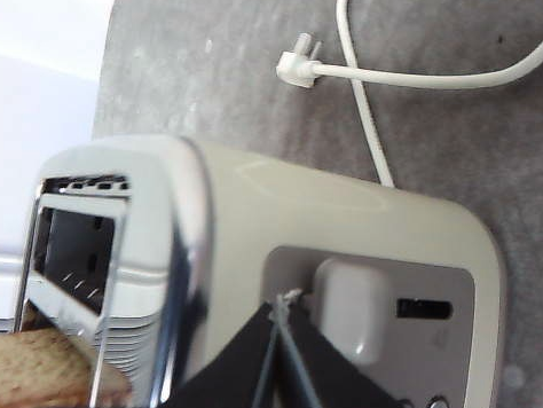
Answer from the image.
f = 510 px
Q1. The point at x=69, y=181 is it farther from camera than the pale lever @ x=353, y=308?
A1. Yes

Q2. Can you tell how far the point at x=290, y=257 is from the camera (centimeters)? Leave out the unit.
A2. 16.7

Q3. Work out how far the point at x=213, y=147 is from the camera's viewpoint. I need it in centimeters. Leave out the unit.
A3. 17.8

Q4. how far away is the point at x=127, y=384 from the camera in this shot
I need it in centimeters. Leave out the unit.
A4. 16.2

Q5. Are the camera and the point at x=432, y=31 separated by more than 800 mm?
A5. No

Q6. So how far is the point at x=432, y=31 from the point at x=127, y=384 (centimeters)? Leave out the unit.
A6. 26.9

